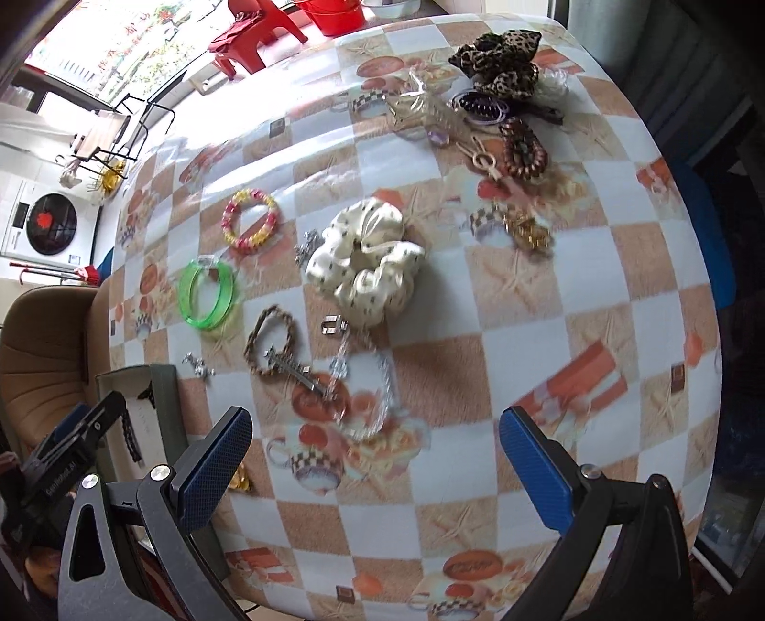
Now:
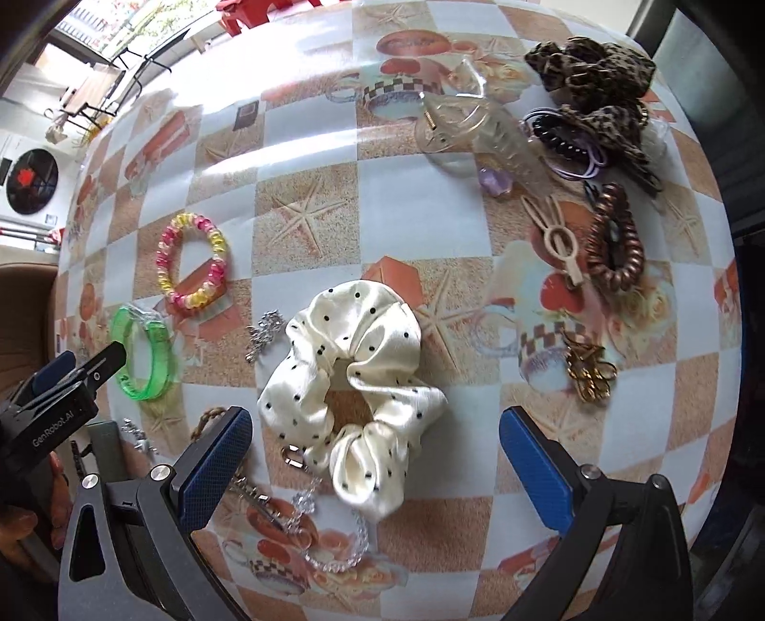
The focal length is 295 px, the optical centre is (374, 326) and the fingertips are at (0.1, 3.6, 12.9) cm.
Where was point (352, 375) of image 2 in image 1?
[364, 245]
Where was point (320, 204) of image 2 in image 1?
[336, 169]
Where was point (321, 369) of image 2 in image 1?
[345, 240]
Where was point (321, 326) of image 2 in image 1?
[343, 225]
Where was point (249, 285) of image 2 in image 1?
[294, 222]
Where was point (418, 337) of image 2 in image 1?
[400, 218]
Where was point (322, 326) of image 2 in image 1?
[344, 225]
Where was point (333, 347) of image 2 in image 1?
[351, 233]
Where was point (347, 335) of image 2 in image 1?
[359, 226]
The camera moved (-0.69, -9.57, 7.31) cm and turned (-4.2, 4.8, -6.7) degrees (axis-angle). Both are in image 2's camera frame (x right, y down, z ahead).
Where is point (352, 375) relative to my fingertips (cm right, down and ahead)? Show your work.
Same point in image 1: (364, 245)
Lens distortion: small
With the camera's turn undone = (364, 245) rotated by (4.2, -4.8, 6.7) degrees = (350, 219)
Parallax in y = 219 - 375 = -156 px
Pixels from centre = 219 - 326 = -107 px
Depth = (focal length × move down - pixels from centre × move ahead) / parallax = (295 × (-9.57) - (-107) × 7.31) / (-156) = (-2823.15 - (-782.17)) / (-156) = -2040.98 / (-156) = 13.1 cm
Right of the camera = (x - centre x) × depth / focal length = (352 - 374) × 13.1 / 295 = -1.0 cm
Down from the camera = (y - centre y) × depth / focal length = (375 - 326) × 13.1 / 295 = 2.2 cm
Offset = (right, down, depth) - fingertips = (-1.0, 2.2, 13.1) - (0.1, 3.6, 12.9) = (-1.1, -1.4, 0.2) cm
Between the fingers? maybe
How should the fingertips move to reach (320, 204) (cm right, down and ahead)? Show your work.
Same point in image 1: (336, 169)
Lens distortion: too large to triangulate
Depth ≈ 15.2 cm
Right of the camera ≈ -3.0 cm
Down from the camera ≈ -6.8 cm
Offset = (right, down, depth) - fingertips = (-3.0, -6.8, 15.2) - (0.1, 3.6, 12.9) = (-3.1, -10.4, 2.3) cm
Between the fingers? no
